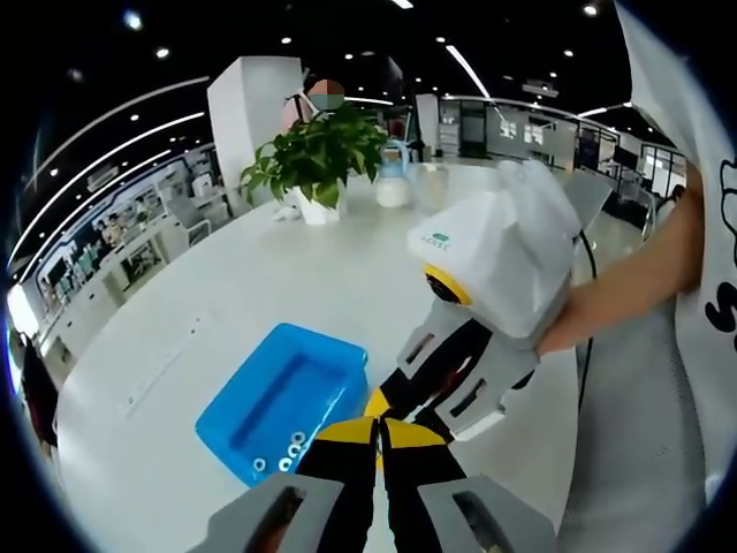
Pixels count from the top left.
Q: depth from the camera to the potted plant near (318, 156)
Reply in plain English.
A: Estimated at 451 mm.
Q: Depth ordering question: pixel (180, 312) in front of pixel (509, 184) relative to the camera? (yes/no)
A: No
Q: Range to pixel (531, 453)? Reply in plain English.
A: That's 174 mm.
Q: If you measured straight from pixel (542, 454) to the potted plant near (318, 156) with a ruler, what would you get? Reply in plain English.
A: I get 625 mm.
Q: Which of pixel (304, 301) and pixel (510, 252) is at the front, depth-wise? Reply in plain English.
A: That would be pixel (510, 252).
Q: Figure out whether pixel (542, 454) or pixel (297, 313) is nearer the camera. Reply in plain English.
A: Pixel (542, 454) is nearer the lens.
